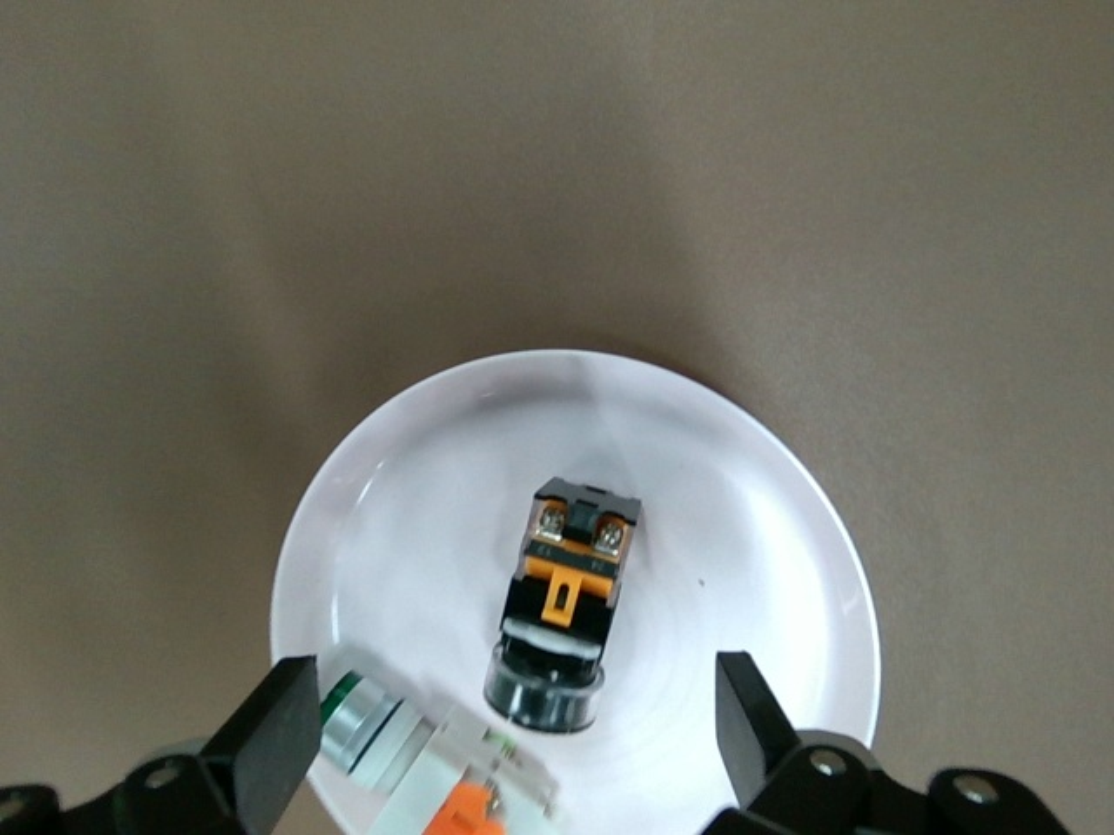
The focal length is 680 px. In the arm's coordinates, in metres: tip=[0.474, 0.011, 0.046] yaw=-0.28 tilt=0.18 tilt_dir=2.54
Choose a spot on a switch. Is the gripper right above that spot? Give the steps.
Switch: at (566, 601)
Going straight down, the gripper lands at: (528, 642)
Error right in the picture ≈ 0.009 m
Error up in the picture ≈ 0.011 m
Picture right, in the arm's axes = (cos(yaw), sin(yaw)) = (cos(-0.28), sin(-0.28)) = (0.961, -0.276)
Picture up, in the arm's axes = (-sin(yaw), cos(yaw)) = (0.276, 0.961)
Move = error right × picture right + error up × picture up = 0.009 × (0.961, -0.276) + 0.011 × (0.276, 0.961) = (0.012, 0.008) m
Goal = tip + move = (0.474, 0.011) + (0.012, 0.008) = (0.486, 0.019) m
Distance to move = √(0.012² + 0.008²) = 0.014 m
Lined up (within 0.02 m)? 0.014 < 0.02, so yes
